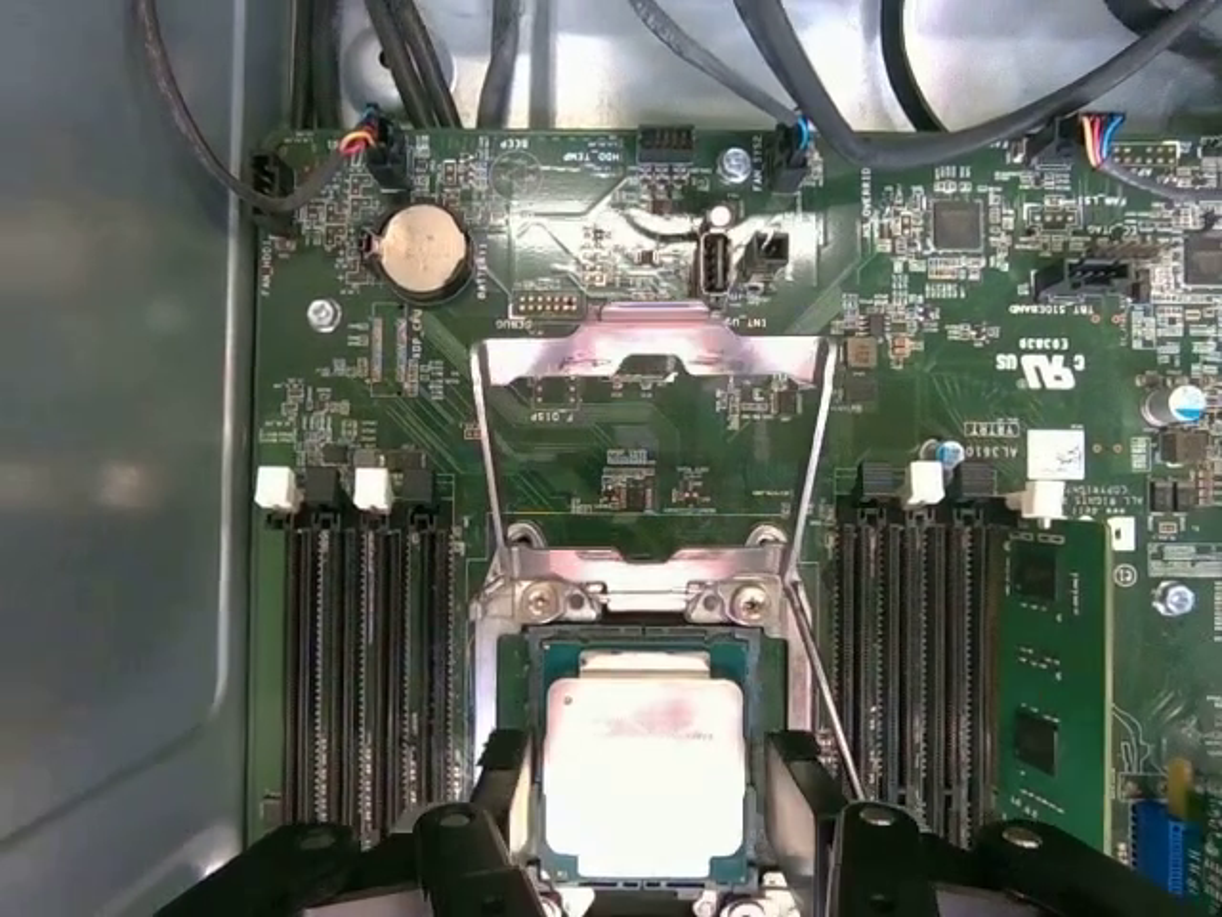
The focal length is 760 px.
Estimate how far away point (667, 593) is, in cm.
16.6
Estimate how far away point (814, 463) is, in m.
0.17
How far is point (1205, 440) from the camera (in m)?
0.17
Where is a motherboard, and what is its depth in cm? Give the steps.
Pixel: (1007, 516)
Edges: (735, 784), (750, 133)
Size in the image = sqrt((750 - 735)^2 + (784 - 133)^2) = 651 px
Physical size: about 14.6 cm
Distance from the camera = focal length * physical size / size in the image = 760 * 14.6 / 651 = 17.0 cm
